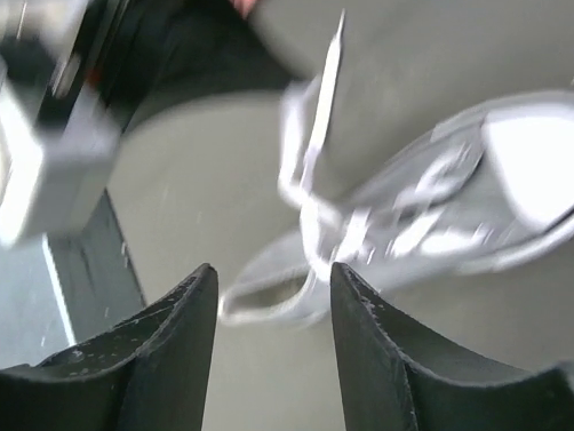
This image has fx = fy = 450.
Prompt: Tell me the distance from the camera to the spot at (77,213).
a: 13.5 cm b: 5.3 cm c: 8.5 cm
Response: a

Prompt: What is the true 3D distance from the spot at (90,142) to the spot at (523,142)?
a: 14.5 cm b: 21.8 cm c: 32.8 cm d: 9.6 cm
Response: b

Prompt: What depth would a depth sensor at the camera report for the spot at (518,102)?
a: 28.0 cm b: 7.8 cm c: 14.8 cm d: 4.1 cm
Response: a

